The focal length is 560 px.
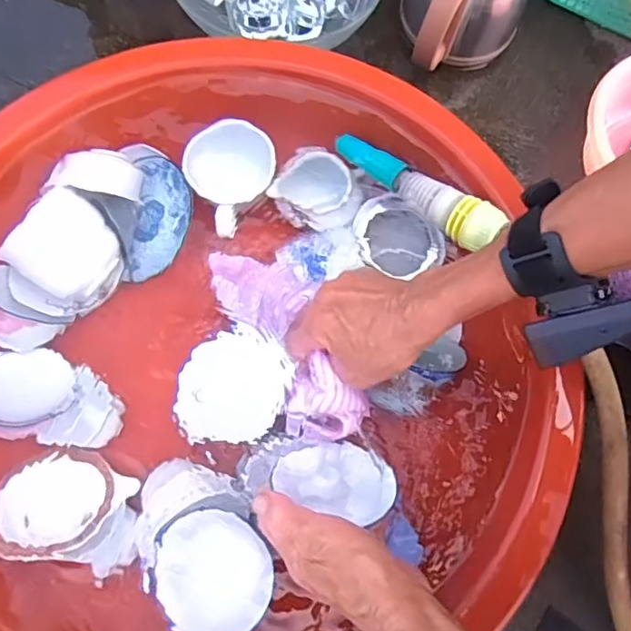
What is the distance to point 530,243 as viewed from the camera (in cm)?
30.7

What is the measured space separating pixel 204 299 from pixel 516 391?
0.834 ft

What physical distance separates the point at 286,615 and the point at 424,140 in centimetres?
39.5

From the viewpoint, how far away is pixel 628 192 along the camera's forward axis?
0.868 ft

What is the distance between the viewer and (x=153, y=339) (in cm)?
46.1

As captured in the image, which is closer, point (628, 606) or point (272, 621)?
point (272, 621)

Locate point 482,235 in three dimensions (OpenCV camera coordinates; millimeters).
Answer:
(134, -65, 443)

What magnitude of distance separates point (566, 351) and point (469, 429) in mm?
136

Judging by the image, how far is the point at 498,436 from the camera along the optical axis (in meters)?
0.44

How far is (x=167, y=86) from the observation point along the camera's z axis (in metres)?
0.49

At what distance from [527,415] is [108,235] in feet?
1.24

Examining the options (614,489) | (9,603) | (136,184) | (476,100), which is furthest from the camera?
(476,100)

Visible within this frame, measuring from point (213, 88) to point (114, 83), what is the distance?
0.273 ft

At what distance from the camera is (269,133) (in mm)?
513

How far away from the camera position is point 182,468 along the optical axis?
454 mm

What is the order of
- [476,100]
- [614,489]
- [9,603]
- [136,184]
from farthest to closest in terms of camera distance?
[476,100] > [136,184] > [614,489] > [9,603]

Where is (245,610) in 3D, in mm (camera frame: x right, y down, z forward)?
(-49, 208, 418)

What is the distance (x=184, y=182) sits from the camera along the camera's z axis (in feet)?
1.65

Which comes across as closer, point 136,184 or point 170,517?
point 170,517

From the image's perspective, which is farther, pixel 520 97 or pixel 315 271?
pixel 520 97

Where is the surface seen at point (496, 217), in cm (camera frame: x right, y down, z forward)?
(14.6, -8.0, 44.5)

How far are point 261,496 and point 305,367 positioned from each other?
10.0cm

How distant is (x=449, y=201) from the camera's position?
463 millimetres
